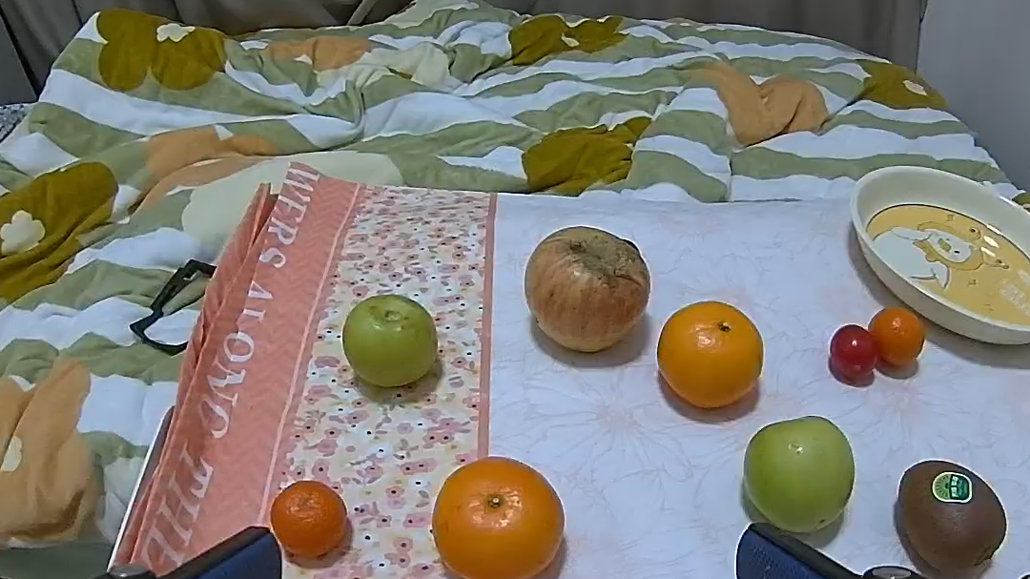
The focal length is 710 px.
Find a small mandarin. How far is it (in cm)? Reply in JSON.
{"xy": [308, 519], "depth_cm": 31.3}
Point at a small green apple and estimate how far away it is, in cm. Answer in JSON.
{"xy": [389, 341], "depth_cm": 37.6}
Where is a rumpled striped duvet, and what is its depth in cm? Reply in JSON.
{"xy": [411, 107], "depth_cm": 100.2}
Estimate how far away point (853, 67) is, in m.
1.112
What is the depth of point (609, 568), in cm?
31.9
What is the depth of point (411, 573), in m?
0.321
